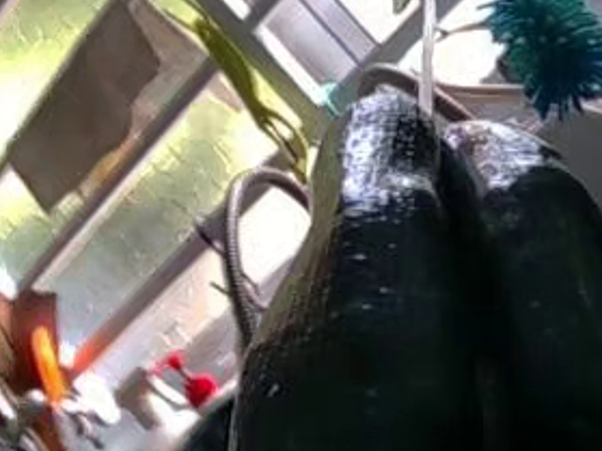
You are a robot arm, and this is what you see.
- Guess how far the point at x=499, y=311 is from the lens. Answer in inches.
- 2.5 inches
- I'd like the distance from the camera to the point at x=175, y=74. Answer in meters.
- 0.833 meters
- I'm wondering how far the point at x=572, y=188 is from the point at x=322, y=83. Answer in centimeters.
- 71.2 centimeters
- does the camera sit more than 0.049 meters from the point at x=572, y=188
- yes
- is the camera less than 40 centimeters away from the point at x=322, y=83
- no
